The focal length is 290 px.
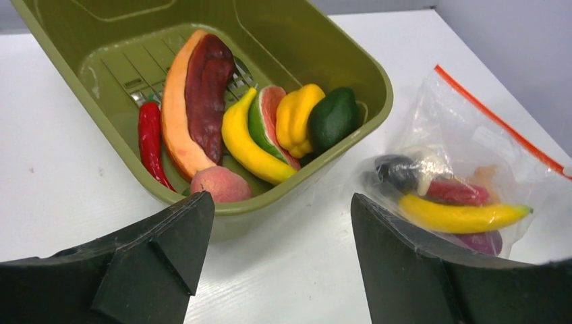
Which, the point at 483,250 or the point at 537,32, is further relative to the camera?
the point at 537,32

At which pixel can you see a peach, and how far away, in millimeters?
(218,184), 293 millimeters

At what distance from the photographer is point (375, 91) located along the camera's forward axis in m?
0.333

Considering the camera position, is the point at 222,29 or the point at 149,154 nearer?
the point at 149,154

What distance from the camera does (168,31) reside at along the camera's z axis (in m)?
0.475

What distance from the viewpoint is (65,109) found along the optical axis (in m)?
0.392

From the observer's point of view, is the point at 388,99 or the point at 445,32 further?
the point at 445,32

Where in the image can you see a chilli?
(150, 138)

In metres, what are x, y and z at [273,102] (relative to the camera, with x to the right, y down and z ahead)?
(-0.023, -0.089, 0.415)

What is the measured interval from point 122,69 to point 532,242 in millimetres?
696

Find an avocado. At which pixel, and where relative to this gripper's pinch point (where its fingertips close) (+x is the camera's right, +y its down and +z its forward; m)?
(333, 118), offset (0.052, -0.067, 0.168)

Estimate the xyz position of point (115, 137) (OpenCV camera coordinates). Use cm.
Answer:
(-12.9, -2.1, 21.4)

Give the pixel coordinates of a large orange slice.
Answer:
(177, 115)

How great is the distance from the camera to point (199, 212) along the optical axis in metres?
0.128

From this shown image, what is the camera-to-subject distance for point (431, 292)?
6.2cm

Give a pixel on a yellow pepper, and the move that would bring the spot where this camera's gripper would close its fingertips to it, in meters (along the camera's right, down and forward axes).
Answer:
(297,118), offset (0.014, -0.073, 0.207)

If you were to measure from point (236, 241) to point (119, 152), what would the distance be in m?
0.193

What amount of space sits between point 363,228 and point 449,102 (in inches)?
22.68

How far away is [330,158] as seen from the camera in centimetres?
24.9

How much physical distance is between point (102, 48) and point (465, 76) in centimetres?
72.1

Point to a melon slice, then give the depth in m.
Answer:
(266, 121), 0.383 m

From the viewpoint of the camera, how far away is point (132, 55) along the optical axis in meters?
0.439

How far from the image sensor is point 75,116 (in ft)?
1.285
